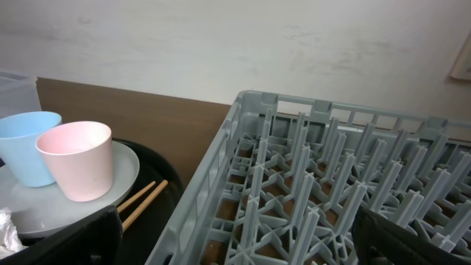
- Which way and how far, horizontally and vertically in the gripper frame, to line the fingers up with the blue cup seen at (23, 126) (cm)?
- To line the gripper up with the blue cup seen at (23, 126) in its own frame, it should move 28.9 centimeters left and 5.6 centimeters down.
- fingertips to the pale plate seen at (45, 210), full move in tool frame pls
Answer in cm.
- The fingertips will meet the pale plate seen at (45, 210) after a gripper-frame move of 23.5 centimeters left, 14.0 centimeters down and 15.3 centimeters forward.
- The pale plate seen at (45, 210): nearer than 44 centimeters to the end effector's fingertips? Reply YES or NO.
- YES
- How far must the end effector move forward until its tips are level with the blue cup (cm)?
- The gripper's remaining advance to be level with the blue cup is 22.4 centimeters.
